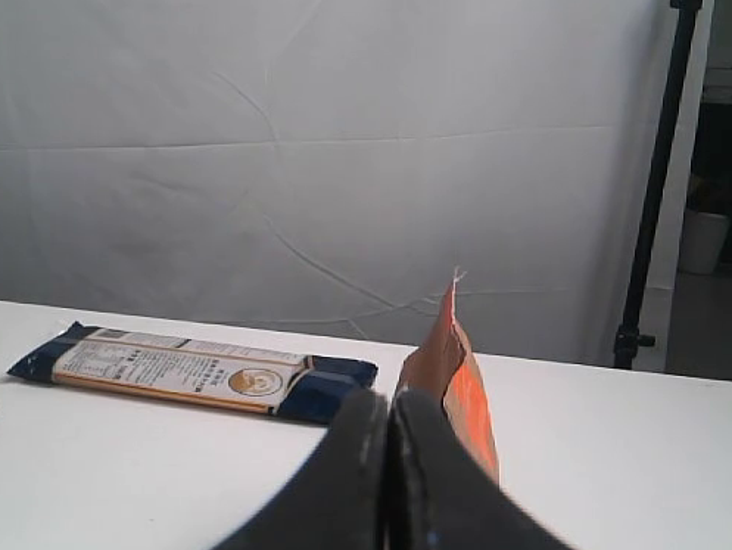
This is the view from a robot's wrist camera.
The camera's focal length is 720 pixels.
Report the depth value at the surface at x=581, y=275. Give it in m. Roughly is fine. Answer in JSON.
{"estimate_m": 0.98}
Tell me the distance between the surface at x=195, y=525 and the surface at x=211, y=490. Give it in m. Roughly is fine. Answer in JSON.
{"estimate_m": 0.04}
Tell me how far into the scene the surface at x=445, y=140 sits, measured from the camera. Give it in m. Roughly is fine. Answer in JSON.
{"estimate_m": 0.94}
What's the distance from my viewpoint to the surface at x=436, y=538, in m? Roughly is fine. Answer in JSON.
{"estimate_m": 0.07}
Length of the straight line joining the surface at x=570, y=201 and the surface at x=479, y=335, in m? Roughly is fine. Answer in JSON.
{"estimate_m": 0.22}
